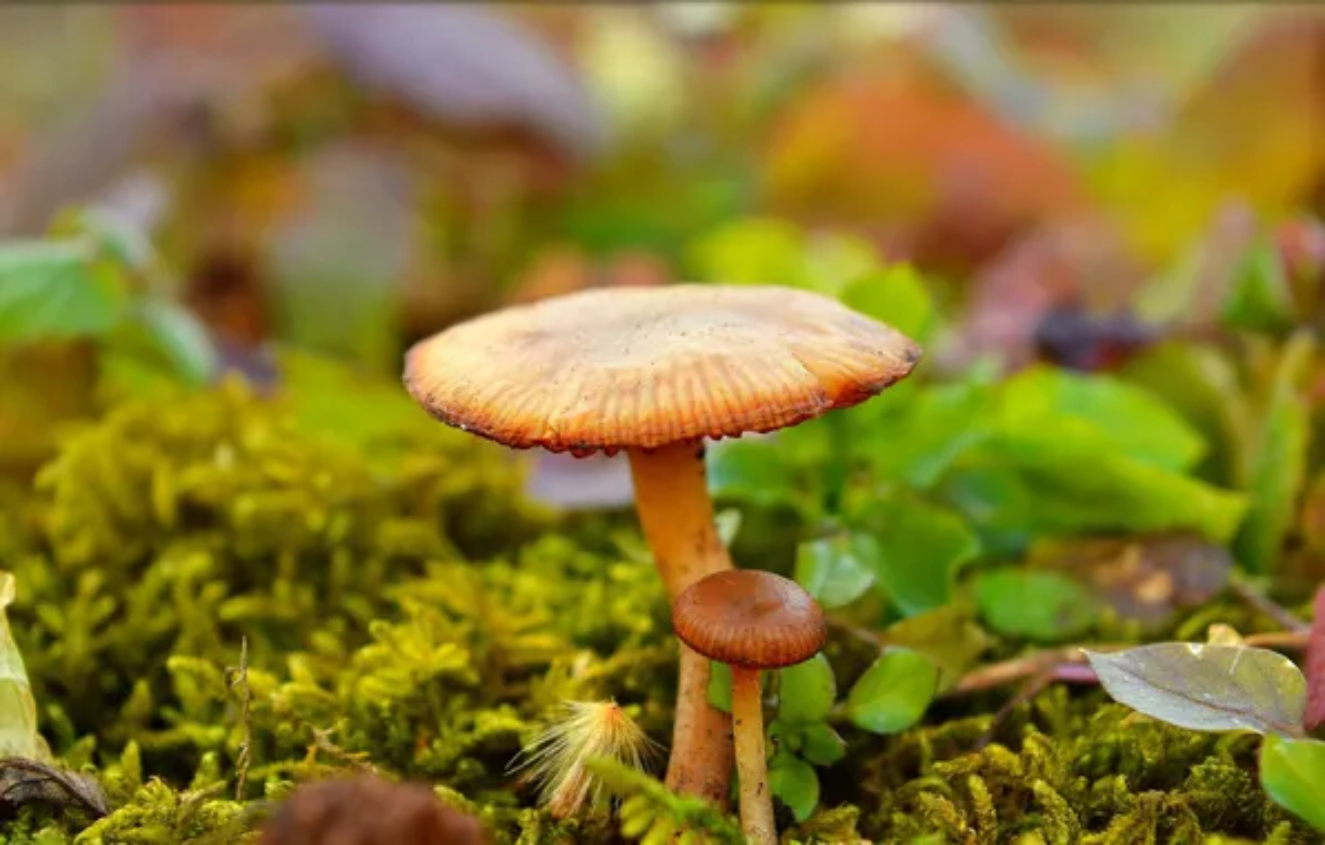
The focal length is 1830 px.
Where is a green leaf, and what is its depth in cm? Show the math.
Location: (1114, 494)
Opposite edges: (990, 459), (1241, 519)
Apparent size = √((1241 - 990)² + (519 - 459)²) = 258 px
Actual size ≈ 3.2 cm
Distance from the camera = focal length × actual size / apparent size = 1830 × 3.2 / 258 = 22.7 cm
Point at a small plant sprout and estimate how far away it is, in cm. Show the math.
Location: (581, 748)
Opposite edges: (532, 781), (634, 721)
Apparent size = √((634 - 532)² + (781 - 721)²) = 118 px
Actual size ≈ 1.1 cm
Distance from the camera = focal length × actual size / apparent size = 1830 × 1.1 / 118 = 17.1 cm
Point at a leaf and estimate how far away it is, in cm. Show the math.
Location: (1279, 459)
Opposite edges: (1257, 570), (1301, 332)
Apparent size = √((1301 - 1257)² + (570 - 332)²) = 242 px
Actual size ≈ 3.0 cm
Distance from the camera = focal length × actual size / apparent size = 1830 × 3.0 / 242 = 22.7 cm
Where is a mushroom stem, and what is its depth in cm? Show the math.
Location: (679, 568)
Opposite edges: (670, 448), (710, 799)
Apparent size = √((710 - 670)² + (799 - 448)²) = 353 px
Actual size ≈ 3.6 cm
Distance from the camera = focal length × actual size / apparent size = 1830 × 3.6 / 353 = 18.7 cm
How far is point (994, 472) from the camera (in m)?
0.227
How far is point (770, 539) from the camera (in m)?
0.218
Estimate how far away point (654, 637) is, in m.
0.205
